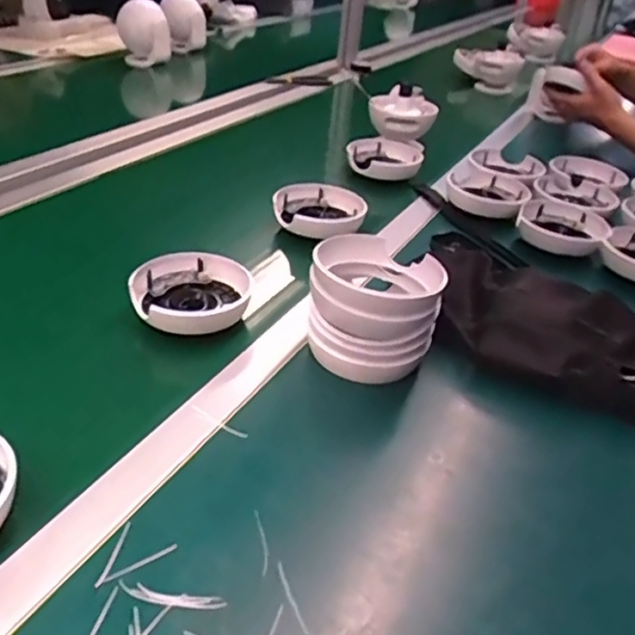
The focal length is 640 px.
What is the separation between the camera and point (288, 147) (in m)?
1.584

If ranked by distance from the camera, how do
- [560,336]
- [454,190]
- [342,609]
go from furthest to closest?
[454,190], [560,336], [342,609]

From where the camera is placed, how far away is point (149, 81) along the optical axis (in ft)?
5.079

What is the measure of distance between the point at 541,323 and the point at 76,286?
39.71 inches

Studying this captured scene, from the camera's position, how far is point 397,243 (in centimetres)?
88.9

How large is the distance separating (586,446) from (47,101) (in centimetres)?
180.3

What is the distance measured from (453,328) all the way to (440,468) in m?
0.155

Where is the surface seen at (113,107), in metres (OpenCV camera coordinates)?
(-0.593, -0.610, 1.858)

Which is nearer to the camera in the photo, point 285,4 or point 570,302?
point 570,302

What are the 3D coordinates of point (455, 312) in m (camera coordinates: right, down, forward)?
(0.134, -0.005, 0.623)

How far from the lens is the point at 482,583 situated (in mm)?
418

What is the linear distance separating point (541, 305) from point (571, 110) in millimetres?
953

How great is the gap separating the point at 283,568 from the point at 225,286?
0.333 meters

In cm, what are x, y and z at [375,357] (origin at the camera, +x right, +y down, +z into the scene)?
(5.1, 3.5, 56.1)

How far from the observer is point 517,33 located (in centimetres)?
219.8

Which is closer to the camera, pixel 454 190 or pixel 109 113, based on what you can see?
pixel 454 190

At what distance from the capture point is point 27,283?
1259 mm

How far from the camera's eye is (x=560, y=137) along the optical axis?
1.497m

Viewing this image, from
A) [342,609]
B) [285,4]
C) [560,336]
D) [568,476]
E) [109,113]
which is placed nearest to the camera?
[342,609]

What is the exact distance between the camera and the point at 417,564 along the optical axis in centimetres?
42.5

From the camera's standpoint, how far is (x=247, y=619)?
0.381 metres

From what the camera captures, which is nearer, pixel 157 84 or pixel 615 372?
pixel 615 372

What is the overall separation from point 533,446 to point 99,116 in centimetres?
173.0
